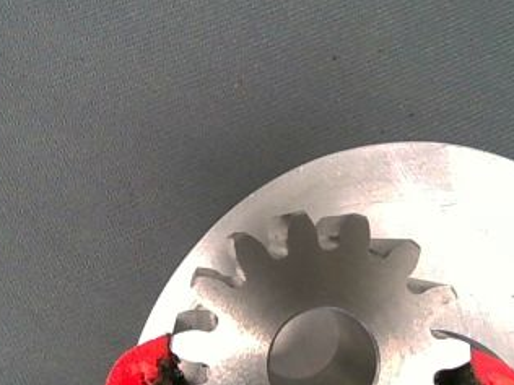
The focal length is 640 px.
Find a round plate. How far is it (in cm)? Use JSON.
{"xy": [501, 234], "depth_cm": 13.9}
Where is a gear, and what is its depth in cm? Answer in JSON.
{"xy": [270, 350], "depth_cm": 8.6}
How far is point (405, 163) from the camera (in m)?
0.137
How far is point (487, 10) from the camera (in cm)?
15.7
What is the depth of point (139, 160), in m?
0.141
